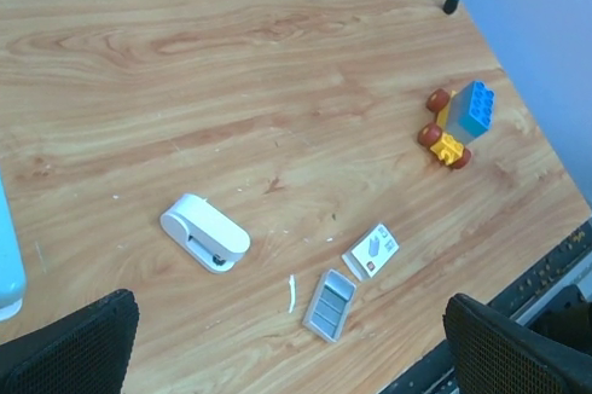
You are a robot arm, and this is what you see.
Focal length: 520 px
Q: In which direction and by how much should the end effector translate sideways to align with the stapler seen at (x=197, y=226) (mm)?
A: 70 mm left.
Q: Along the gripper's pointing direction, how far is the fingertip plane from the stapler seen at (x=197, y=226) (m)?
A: 0.164 m.
